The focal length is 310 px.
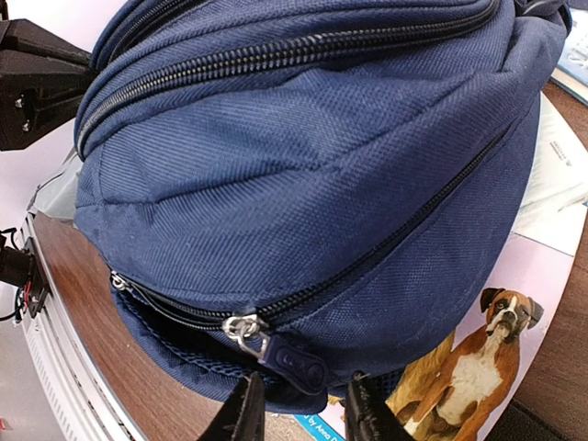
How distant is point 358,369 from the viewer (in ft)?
0.341

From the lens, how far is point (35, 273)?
0.392 m

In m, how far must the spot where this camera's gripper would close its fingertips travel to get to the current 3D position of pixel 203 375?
0.043

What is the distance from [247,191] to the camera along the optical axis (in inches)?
2.83

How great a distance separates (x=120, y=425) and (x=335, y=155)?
1.083 feet

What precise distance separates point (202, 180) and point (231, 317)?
0.128 feet

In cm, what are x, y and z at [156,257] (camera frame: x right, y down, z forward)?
(-4.2, 1.2, 8.5)

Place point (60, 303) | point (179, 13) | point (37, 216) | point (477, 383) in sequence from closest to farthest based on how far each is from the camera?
point (179, 13) → point (477, 383) → point (60, 303) → point (37, 216)

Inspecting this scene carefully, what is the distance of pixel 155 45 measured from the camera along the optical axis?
0.239ft

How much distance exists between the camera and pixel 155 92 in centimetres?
7.4

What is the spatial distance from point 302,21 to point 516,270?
0.165 meters

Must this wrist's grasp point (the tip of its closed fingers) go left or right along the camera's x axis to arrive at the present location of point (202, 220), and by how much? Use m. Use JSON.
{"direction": "left", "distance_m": 0.026}

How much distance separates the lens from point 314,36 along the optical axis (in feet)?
0.214

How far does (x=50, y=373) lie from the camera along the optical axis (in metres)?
0.297

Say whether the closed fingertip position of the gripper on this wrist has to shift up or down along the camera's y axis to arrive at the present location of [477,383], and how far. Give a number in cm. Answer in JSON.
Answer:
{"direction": "down", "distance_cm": 2.8}

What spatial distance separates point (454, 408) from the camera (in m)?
0.121

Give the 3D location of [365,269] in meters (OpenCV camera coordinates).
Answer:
(0.019, 0.014, 0.086)

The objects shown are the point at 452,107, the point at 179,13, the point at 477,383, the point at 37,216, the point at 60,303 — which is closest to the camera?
the point at 452,107

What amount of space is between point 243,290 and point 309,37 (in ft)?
0.215

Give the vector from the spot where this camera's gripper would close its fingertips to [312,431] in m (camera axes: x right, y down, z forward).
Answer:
(0.006, 0.066, 0.056)

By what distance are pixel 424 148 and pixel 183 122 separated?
0.060m

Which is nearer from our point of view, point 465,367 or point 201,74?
point 201,74

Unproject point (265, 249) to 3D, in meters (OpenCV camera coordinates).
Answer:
(-0.008, 0.007, 0.073)

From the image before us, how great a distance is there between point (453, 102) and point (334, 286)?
5.7 cm

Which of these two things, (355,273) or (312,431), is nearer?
(355,273)

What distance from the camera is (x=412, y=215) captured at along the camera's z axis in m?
0.083

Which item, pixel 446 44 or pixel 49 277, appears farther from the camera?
pixel 49 277
